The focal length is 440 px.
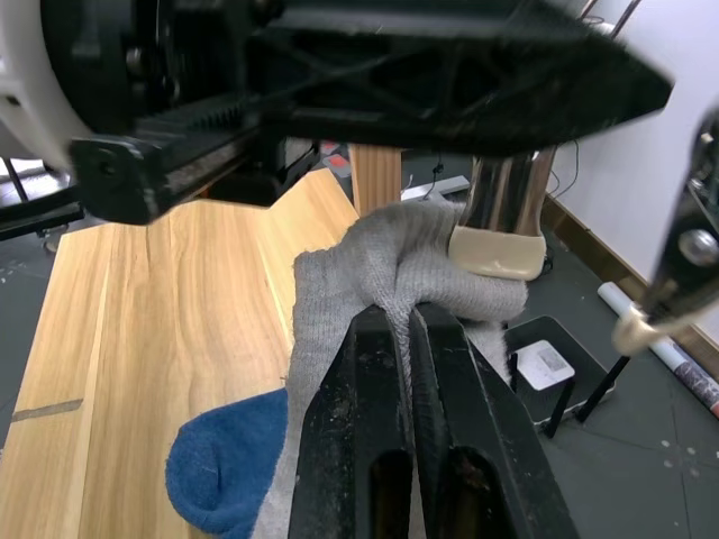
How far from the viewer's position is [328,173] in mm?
471

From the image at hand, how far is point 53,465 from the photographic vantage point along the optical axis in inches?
9.99

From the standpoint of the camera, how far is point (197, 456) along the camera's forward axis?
0.744 ft

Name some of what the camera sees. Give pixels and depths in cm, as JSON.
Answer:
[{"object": "light grey knit sock", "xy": [371, 281], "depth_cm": 10.1}]

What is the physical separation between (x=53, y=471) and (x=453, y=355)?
286mm

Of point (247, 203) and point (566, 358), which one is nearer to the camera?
point (247, 203)

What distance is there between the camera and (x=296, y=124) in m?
0.08

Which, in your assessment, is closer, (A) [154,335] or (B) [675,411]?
(A) [154,335]

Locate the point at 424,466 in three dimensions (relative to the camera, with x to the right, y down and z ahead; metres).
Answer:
(0.009, 0.029, 0.063)

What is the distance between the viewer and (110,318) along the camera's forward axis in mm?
340

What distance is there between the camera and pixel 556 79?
0.213ft

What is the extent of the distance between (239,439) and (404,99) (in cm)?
22.9

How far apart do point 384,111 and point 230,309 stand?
11.45 inches

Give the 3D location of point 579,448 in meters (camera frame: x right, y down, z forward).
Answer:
(0.425, 0.355, 0.855)

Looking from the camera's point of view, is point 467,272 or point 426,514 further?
point 467,272

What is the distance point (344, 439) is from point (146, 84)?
76 millimetres

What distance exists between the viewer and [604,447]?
2.796 feet

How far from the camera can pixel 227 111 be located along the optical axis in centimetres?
7.7
